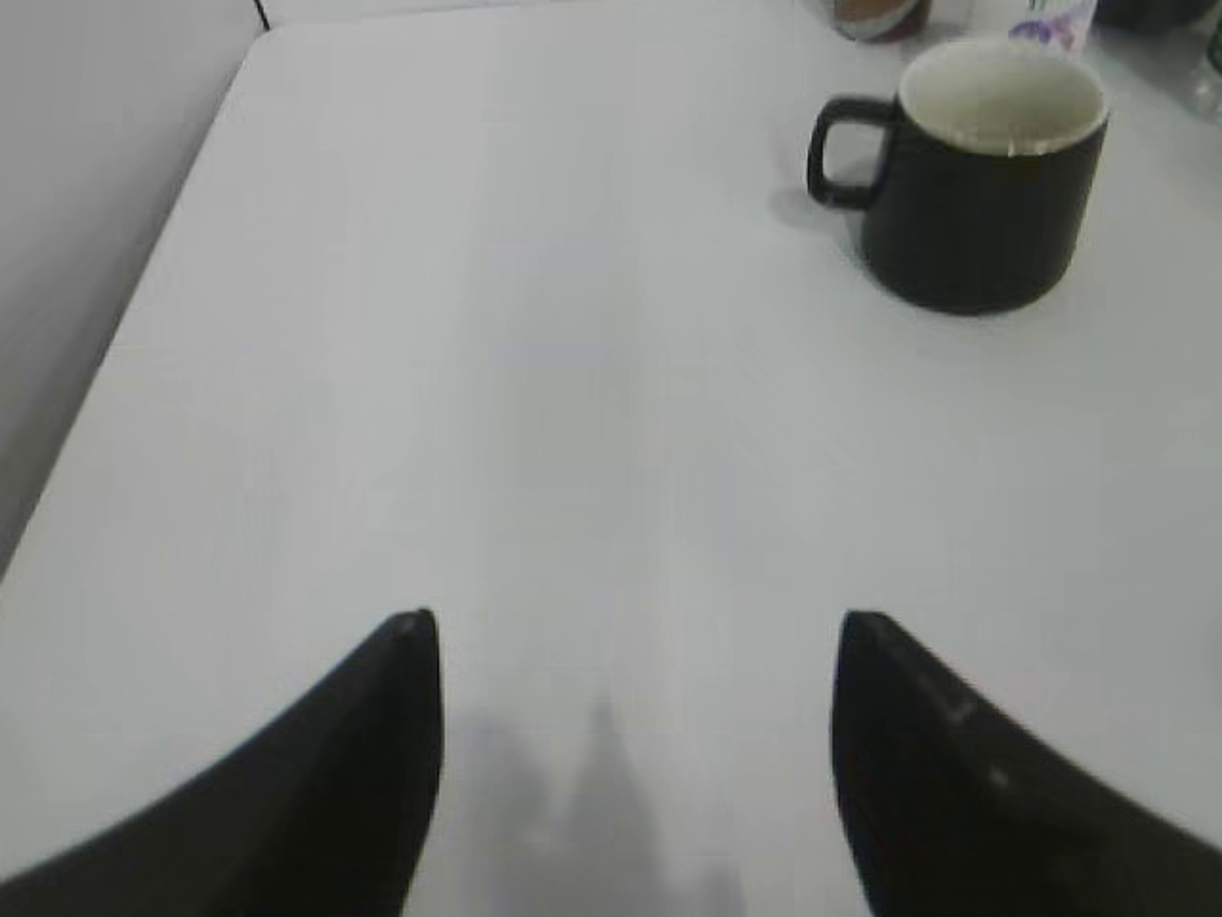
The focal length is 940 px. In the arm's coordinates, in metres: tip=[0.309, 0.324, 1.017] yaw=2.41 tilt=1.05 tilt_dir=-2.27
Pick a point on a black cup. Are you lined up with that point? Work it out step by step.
Black cup: at (995, 123)
Spot straight below the gripper: below the image
Gap right in the image: about 0.153 m
Gap up in the image: about 0.310 m
Image right, in the arm's axes = (cos(yaw), sin(yaw)) = (cos(2.41), sin(2.41)) = (-0.744, 0.668)
Image up, in the arm's axes = (-sin(yaw), cos(yaw)) = (-0.668, -0.744)
Move = gap right * image right + gap up * image up = 0.153 * (-0.744, 0.668) + 0.310 * (-0.668, -0.744) = (-0.321, -0.128) m
Goal = tip + move = (0.309, 0.324) + (-0.321, -0.128) = (-0.012, 0.196) m
Distance to move = sqrt((-0.321)^2 + (-0.128)^2) = 0.346 m
Lined up (within 0.02 m)? 0.346 >= 0.02, so no
